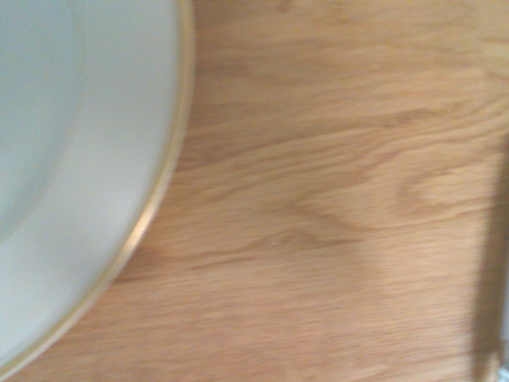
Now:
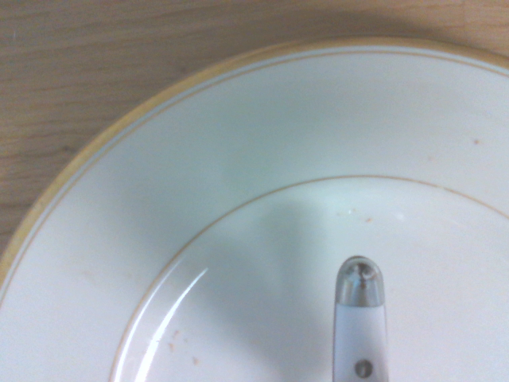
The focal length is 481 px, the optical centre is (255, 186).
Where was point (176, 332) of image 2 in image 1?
out of view
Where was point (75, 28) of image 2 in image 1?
out of view
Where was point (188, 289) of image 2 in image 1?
out of view
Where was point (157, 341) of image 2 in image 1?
out of view
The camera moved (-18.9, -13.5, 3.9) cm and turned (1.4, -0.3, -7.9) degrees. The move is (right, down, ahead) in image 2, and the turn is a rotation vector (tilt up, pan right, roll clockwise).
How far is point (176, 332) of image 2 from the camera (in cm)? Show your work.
Match in image 1: out of view, so can't triangulate
Depth by eye ≈ 17.5 cm
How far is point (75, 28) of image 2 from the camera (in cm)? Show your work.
Match in image 1: out of view, so can't triangulate
Depth by eye ≈ 19.0 cm
